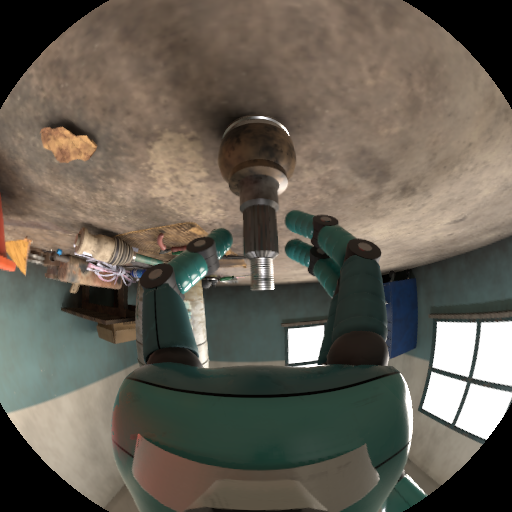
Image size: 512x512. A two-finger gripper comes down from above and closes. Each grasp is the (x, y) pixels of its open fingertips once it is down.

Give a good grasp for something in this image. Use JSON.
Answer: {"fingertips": [[43, 150], [50, 112]]}

